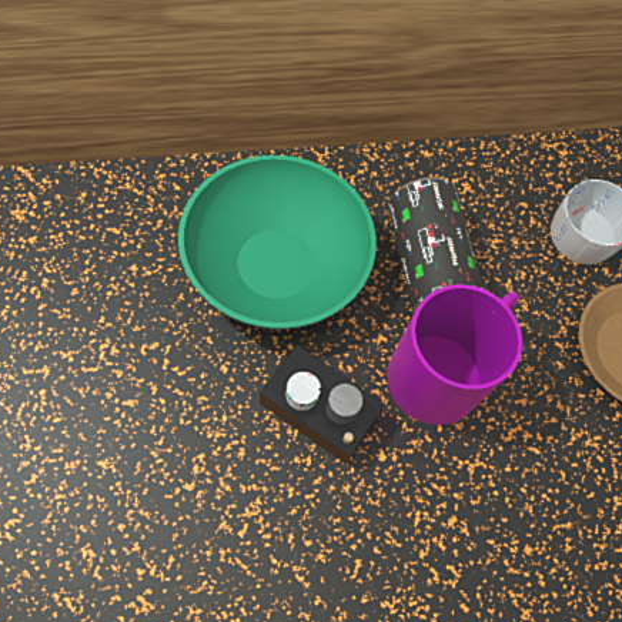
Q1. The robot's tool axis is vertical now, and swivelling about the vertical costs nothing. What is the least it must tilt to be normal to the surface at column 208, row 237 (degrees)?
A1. about 43°

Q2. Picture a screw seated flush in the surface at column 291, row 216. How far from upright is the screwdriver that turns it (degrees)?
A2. about 35°

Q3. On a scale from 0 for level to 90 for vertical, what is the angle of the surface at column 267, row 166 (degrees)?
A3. about 67°

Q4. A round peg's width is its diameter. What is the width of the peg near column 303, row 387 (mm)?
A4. about 27 millimetres

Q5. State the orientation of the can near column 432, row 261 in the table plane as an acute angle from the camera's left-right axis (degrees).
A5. about 81°

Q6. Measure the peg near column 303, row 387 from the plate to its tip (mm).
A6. about 19 millimetres

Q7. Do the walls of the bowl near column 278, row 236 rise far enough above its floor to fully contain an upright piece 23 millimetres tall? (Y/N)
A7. Y

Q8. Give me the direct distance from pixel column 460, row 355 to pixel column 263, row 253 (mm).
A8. about 209 millimetres

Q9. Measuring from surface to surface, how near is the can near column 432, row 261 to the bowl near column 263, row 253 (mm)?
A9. about 28 millimetres

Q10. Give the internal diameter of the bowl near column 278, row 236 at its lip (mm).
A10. about 165 millimetres

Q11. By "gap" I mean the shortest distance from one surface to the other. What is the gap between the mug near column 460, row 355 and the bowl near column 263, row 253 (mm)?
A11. about 52 millimetres

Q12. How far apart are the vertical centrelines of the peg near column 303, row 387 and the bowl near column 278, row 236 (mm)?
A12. about 142 millimetres

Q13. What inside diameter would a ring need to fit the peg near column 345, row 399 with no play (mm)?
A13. about 27 millimetres

